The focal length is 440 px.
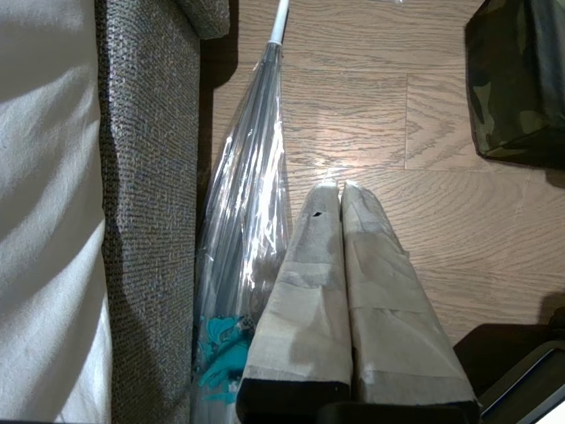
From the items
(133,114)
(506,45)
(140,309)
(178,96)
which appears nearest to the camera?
(133,114)

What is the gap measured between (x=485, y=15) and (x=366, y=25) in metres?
0.160

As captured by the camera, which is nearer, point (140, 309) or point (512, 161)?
point (140, 309)

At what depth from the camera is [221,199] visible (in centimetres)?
55.7

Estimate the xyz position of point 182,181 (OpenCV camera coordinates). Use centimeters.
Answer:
(-9.7, -2.9, 42.8)

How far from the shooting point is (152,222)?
35.0 cm

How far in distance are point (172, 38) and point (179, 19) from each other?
2.9 centimetres

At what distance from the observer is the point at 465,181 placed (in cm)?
58.7

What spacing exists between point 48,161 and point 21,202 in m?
0.030

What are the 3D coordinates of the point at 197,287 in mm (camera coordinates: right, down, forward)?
(-104, 92, 538)

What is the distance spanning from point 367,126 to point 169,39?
30.9 cm

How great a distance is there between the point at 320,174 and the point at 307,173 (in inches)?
0.74

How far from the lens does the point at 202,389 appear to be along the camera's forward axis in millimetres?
516

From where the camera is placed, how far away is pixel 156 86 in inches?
13.75

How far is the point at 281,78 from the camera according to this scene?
0.610m

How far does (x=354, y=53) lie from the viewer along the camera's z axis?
602mm

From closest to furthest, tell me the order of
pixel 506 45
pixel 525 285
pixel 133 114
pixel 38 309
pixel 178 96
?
pixel 38 309 → pixel 133 114 → pixel 178 96 → pixel 506 45 → pixel 525 285

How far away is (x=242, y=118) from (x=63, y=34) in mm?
357

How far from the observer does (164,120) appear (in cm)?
37.0

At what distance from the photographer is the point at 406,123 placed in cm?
59.5

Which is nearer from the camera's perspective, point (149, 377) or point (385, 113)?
point (149, 377)

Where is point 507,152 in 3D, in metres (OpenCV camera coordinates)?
(0.279, -0.073, 0.530)

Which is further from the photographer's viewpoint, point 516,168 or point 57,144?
point 516,168
